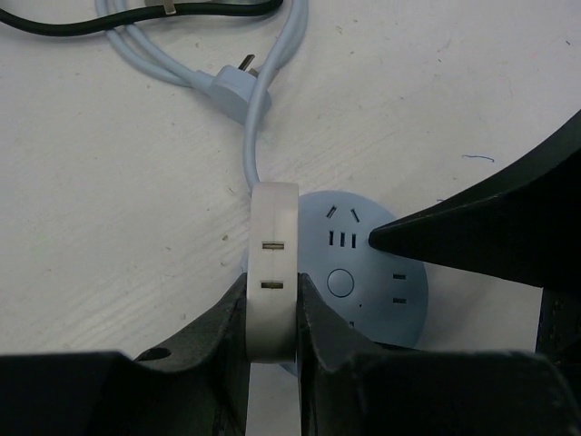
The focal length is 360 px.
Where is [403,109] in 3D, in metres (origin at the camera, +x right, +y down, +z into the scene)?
(0.074, -0.077, 0.245)

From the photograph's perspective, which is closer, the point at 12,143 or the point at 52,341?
the point at 52,341

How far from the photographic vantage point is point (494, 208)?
129 mm

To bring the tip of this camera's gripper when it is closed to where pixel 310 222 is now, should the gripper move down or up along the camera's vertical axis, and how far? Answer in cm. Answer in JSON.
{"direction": "up", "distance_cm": 2.4}

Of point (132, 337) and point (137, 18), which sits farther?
point (137, 18)

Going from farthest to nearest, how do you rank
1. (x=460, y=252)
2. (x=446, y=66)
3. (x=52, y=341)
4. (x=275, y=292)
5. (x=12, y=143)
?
(x=446, y=66) > (x=12, y=143) > (x=52, y=341) > (x=460, y=252) > (x=275, y=292)

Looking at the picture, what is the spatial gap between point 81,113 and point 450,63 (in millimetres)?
255

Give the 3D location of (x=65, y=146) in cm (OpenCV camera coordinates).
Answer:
(-13.9, -4.5, 21.0)

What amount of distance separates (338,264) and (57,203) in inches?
6.45

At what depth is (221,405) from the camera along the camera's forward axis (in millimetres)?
78

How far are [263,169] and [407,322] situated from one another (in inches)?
4.78

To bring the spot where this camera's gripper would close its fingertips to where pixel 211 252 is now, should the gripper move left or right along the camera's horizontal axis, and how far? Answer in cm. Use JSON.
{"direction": "left", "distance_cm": 4.2}

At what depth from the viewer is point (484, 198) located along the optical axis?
5.14 inches

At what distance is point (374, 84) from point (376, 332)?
16.7 cm

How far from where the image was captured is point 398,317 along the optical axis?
0.581 feet

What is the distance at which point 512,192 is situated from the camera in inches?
4.72

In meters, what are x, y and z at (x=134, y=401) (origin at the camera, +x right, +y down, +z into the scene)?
(-0.020, 0.022, 0.043)

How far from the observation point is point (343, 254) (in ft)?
0.587

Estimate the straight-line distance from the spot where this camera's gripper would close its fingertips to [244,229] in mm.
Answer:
71

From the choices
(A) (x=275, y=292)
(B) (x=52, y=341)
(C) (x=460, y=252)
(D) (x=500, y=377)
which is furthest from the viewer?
(B) (x=52, y=341)

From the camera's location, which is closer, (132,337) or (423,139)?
(132,337)

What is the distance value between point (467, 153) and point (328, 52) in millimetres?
120

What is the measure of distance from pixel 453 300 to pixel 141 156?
211 mm

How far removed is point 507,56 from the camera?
0.874 feet

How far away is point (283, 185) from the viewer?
0.121m

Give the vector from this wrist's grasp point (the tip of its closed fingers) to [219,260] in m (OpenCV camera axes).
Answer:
(-0.037, -0.002, 0.058)

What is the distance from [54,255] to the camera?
19.6 cm
